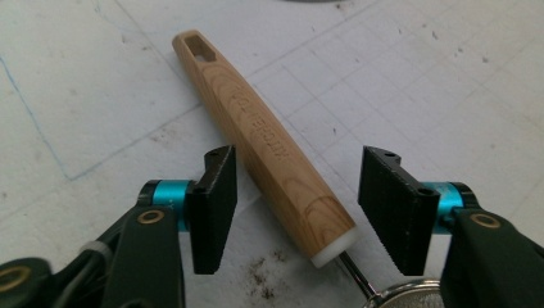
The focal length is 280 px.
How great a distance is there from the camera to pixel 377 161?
0.085m

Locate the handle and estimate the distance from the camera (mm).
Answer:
(257, 128), 111 mm

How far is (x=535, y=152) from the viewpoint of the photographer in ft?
0.437

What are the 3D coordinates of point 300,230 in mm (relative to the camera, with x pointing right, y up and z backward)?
(10, -27, -98)

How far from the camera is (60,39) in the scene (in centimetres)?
14.6

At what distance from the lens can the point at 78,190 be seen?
4.42 inches

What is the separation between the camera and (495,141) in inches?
5.29

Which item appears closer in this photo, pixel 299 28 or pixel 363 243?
pixel 363 243

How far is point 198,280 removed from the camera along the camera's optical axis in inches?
3.98

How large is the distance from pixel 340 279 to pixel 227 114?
0.257 ft

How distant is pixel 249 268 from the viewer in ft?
0.340

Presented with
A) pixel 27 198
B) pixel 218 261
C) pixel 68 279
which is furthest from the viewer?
pixel 27 198

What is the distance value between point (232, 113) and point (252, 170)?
0.026 metres

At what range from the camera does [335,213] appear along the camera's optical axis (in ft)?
0.321

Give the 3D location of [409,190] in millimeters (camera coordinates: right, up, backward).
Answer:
(35, -9, -70)

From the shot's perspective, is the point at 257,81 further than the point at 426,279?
Yes

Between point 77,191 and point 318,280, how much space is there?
0.334 feet

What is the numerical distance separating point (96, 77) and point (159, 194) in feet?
0.322
